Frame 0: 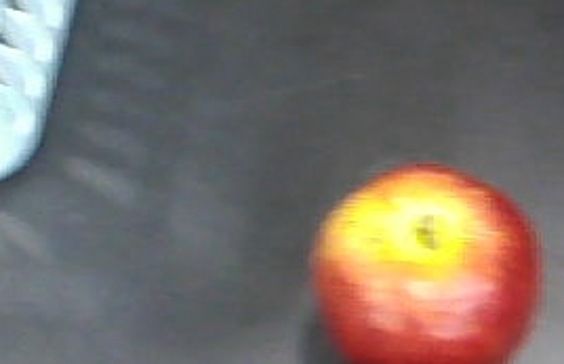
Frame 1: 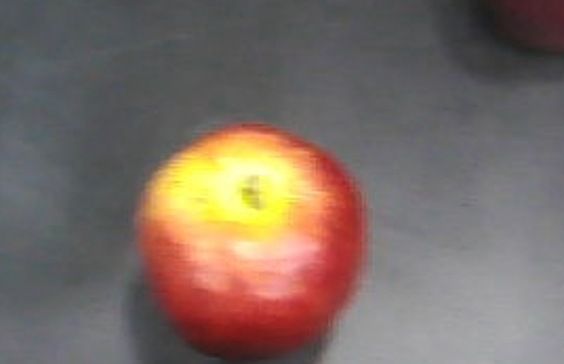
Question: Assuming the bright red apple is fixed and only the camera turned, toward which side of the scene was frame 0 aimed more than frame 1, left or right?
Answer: left

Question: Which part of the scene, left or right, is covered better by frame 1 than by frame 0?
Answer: right

